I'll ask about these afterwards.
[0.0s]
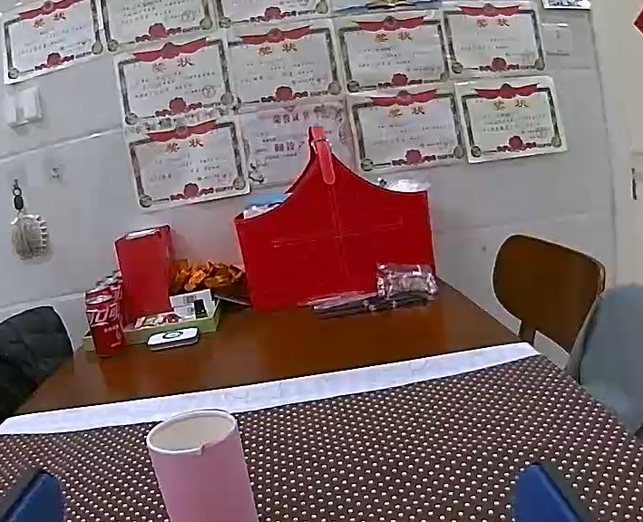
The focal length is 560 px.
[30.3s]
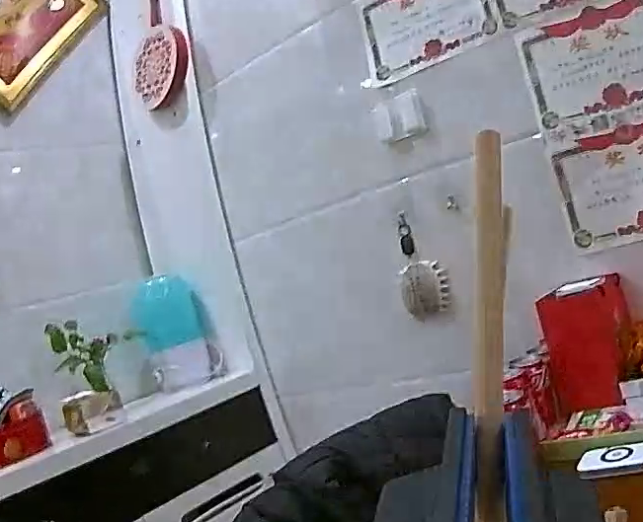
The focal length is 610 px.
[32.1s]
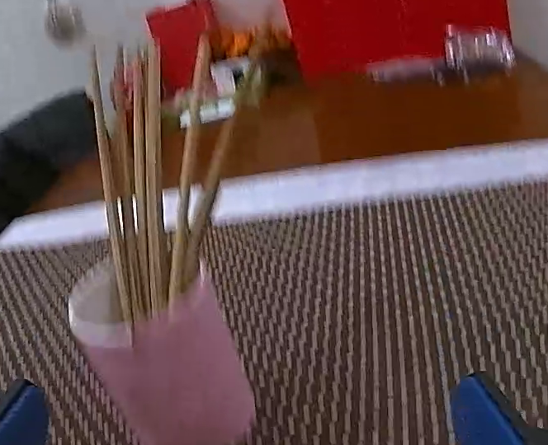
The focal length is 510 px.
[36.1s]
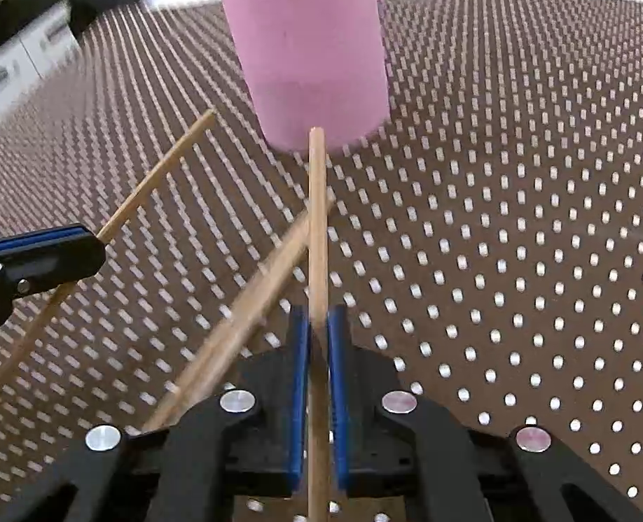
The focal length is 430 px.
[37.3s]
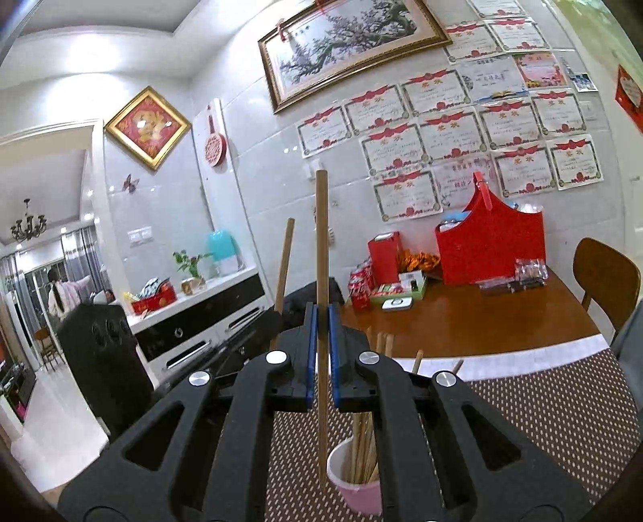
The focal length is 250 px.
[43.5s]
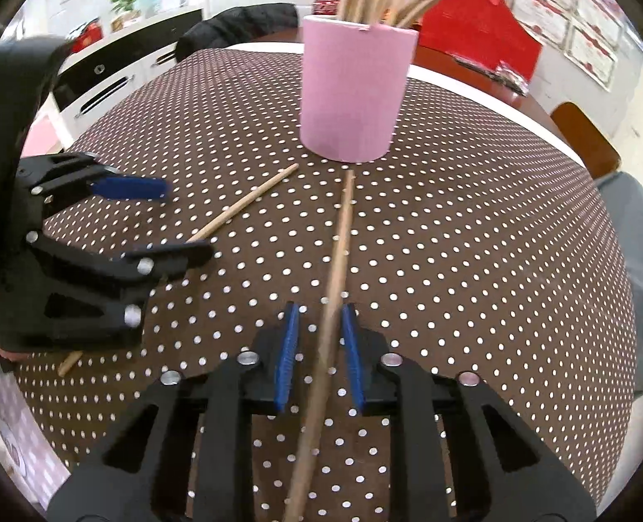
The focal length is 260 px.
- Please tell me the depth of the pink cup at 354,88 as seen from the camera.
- About 138 mm.
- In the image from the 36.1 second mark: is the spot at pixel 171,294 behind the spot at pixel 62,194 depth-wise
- Nope.
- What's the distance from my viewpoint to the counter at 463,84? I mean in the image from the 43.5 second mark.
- About 335 mm.
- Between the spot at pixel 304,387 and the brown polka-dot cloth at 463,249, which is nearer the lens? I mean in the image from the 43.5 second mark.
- The spot at pixel 304,387.
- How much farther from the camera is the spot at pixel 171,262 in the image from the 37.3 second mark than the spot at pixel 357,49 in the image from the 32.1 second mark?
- 437 mm.
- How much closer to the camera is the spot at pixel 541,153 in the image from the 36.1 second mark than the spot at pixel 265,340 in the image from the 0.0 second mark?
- 804 mm.
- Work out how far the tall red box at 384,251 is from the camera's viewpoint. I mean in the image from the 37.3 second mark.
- About 965 mm.
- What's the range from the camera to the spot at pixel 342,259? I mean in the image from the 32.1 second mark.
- About 427 mm.
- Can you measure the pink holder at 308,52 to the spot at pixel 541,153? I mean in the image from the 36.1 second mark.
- About 134 mm.
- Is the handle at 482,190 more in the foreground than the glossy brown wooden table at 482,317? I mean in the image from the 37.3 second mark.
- Nope.
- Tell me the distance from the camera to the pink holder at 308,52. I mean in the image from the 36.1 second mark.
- About 188 mm.
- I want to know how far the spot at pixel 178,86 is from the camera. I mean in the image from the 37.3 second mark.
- About 1422 mm.
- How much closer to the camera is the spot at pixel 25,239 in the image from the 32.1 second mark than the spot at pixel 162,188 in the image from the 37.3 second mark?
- 722 mm.
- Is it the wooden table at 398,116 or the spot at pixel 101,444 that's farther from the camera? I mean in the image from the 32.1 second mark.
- The wooden table at 398,116.
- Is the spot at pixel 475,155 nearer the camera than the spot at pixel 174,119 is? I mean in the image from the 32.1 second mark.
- Yep.
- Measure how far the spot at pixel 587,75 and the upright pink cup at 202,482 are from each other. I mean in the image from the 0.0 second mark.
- About 1425 mm.
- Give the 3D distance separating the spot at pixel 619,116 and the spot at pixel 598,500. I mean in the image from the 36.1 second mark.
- About 244 mm.
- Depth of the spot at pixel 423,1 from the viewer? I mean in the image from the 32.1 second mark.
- About 810 mm.
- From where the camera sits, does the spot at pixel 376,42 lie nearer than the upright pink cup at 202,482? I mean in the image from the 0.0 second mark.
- Nope.
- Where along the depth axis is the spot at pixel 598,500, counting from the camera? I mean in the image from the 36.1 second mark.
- About 51 mm.
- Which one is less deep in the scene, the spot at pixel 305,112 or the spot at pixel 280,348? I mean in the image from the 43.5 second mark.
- The spot at pixel 280,348.
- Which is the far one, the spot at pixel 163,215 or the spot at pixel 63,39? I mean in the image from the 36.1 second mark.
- The spot at pixel 63,39.
